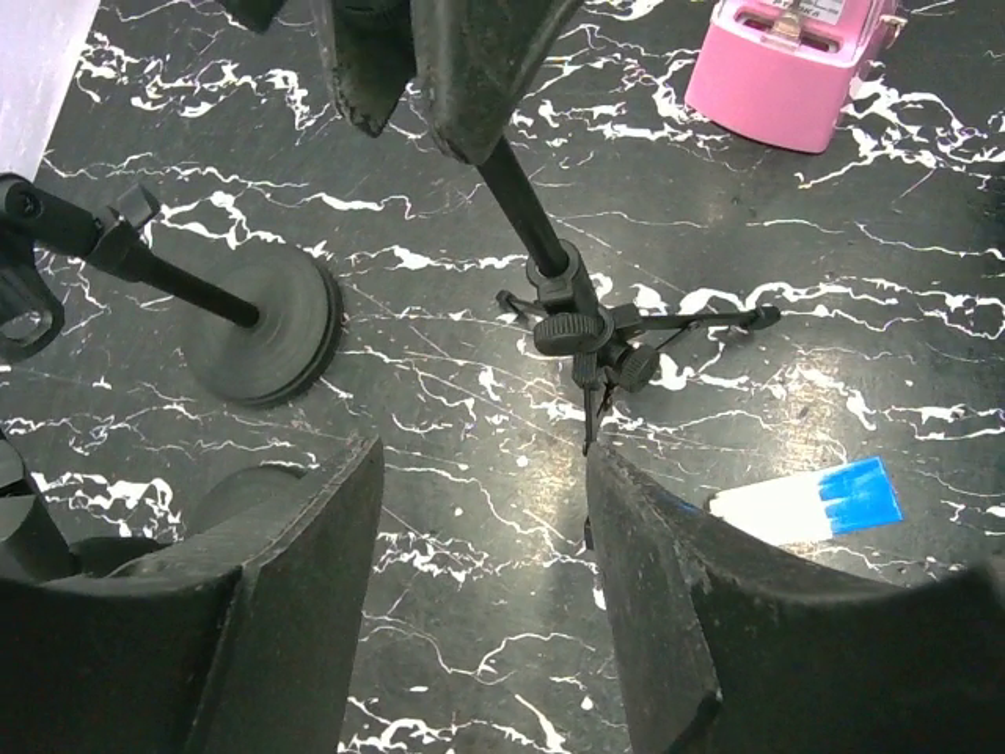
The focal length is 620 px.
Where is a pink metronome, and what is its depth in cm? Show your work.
Location: (779, 63)
Edges: (708, 30), (855, 80)
Span in the image = sqrt((855 - 708)**2 + (80 - 30)**2) = 155 px
Physical span ~ 8.3 cm
Distance from the camera = focal length * physical span / span in the image = 620 * 8.3 / 155 = 33.2 cm
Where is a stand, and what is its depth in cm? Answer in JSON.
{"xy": [577, 329], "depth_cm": 20.5}
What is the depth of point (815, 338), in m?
0.350
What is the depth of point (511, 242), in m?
0.402
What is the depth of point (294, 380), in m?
0.397
